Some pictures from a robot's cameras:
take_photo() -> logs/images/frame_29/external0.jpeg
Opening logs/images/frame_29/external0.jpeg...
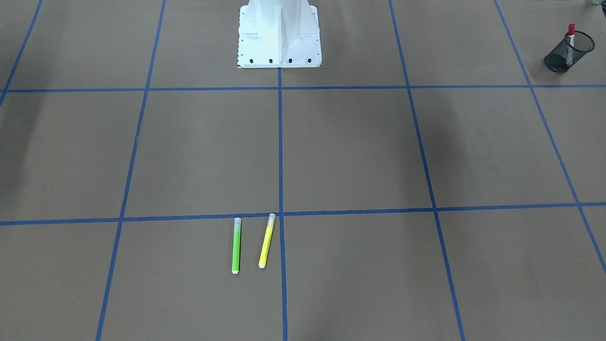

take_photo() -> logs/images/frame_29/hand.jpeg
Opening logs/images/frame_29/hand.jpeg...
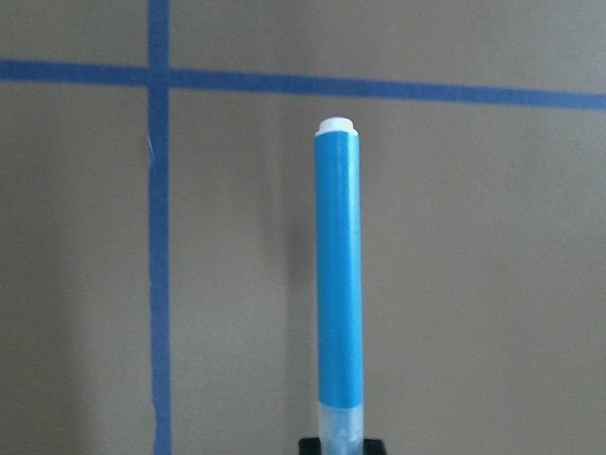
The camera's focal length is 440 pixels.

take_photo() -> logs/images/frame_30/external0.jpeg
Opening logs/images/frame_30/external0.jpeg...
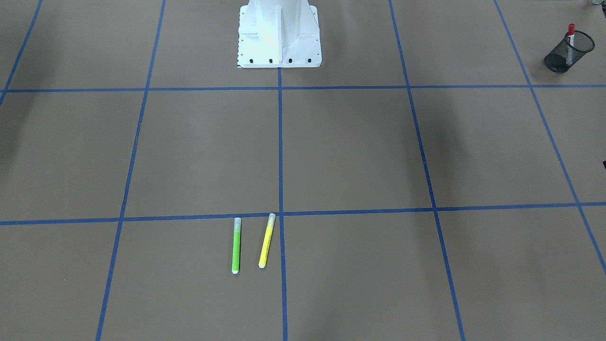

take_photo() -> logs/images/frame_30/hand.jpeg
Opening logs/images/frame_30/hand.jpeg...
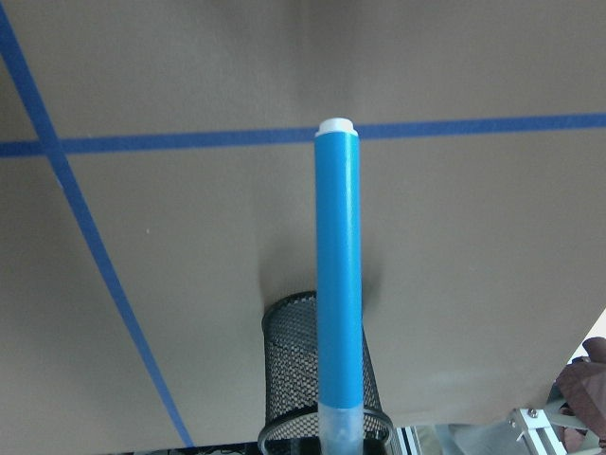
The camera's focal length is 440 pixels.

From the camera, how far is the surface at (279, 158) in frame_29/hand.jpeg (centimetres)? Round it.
about 24 cm

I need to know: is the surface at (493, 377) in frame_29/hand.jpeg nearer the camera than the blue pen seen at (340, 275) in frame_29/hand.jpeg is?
no

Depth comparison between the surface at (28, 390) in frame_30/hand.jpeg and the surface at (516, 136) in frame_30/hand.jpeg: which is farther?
the surface at (28, 390) in frame_30/hand.jpeg

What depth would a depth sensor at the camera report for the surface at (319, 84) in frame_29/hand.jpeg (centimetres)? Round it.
about 24 cm

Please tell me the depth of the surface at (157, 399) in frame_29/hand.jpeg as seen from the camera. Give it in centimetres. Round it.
about 24 cm

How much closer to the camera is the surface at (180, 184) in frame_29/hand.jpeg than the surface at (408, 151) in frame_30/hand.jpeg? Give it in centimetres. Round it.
4 cm

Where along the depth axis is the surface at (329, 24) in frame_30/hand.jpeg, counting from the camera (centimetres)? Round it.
about 21 cm

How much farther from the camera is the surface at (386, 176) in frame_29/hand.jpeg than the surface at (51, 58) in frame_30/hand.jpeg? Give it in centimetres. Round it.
4 cm

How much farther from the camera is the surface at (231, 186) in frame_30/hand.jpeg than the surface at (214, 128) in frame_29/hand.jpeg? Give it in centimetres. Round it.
4 cm

